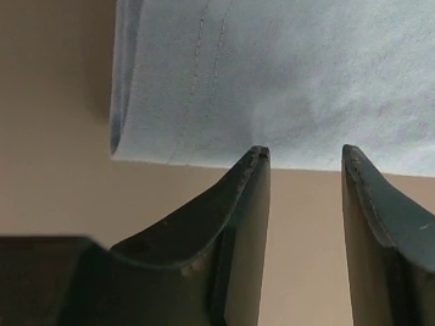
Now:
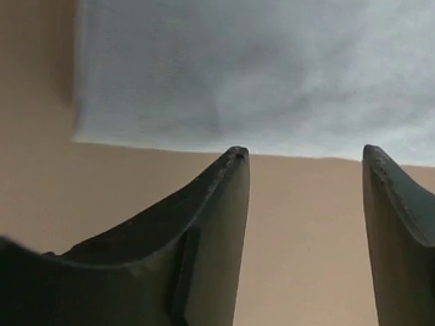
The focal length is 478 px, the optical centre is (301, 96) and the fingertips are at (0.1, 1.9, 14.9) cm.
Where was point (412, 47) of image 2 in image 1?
out of view
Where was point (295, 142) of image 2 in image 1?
[332, 157]
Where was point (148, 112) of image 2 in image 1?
[184, 129]
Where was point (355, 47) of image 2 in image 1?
[393, 59]
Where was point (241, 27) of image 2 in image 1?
[282, 41]
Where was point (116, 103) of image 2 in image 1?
[153, 120]
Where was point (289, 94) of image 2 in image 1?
[325, 108]
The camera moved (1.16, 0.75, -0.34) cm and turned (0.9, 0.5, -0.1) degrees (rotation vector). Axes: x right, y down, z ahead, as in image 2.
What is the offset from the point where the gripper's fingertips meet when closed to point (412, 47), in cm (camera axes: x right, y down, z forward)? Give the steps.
Same point in image 1: out of view, so can't triangulate
Estimated depth ≈ 17.2 cm
Right of the camera = (x - centre x) × depth / focal length = (412 - 301) × 17.2 / 478 = 4.0 cm
Down from the camera = (y - centre y) × depth / focal length = (47 - 96) × 17.2 / 478 = -1.8 cm
Offset = (right, down, depth) - fingertips = (4.0, -1.8, 17.2) - (0.1, 1.9, 14.9) = (3.9, -3.7, 2.3) cm
Would closing now pinch that exact spot? no
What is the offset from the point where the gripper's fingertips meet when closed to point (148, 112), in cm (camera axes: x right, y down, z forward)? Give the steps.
Same point in image 1: (184, 129)
Lens distortion: small
Corrected for the turn = (184, 129) rotated by (-0.9, -0.5, 0.1) degrees = (179, 136)
Shift in x = 179 - 148 = 31 px
Pixels from centre = 179 - 301 = -122 px
Depth = (focal length × move right - pixels from centre × move ahead) / shift = (478 × 1.16 - (-122) × (-0.34)) / 31 = (554.48 - 41.48) / 31 = 513 / 31 = 16.5 cm
Right of the camera = (x - centre x) × depth / focal length = (148 - 301) × 16.5 / 478 = -5.3 cm
Down from the camera = (y - centre y) × depth / focal length = (112 - 96) × 16.5 / 478 = 0.6 cm
Offset = (right, down, depth) - fingertips = (-5.3, 0.6, 16.5) - (0.1, 1.9, 14.9) = (-5.4, -1.3, 1.6) cm
Would closing now pinch that exact spot? no
